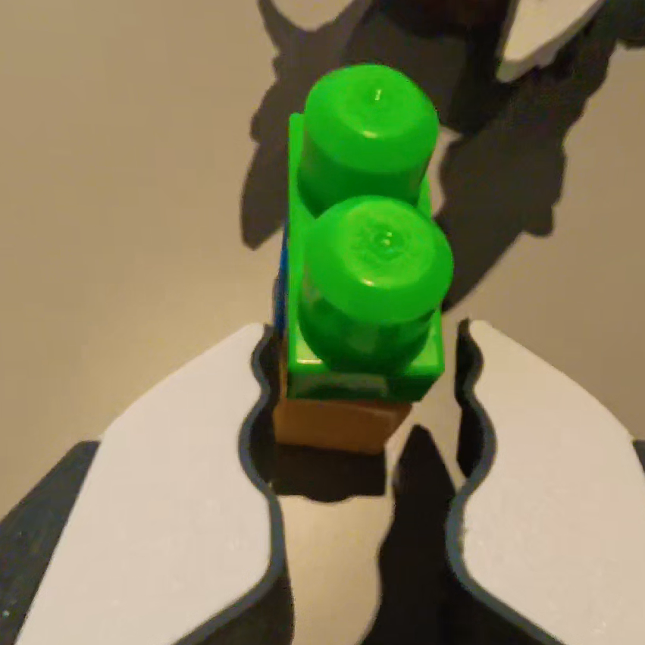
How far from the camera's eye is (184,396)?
104 millimetres

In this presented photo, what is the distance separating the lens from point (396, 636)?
0.15m

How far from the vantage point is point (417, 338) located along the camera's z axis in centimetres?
11.3

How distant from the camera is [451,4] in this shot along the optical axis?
0.827 ft

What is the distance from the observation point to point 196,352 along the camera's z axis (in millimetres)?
177

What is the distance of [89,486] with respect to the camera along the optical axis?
0.282 feet

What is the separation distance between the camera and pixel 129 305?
0.594 feet

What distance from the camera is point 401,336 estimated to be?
0.11 m
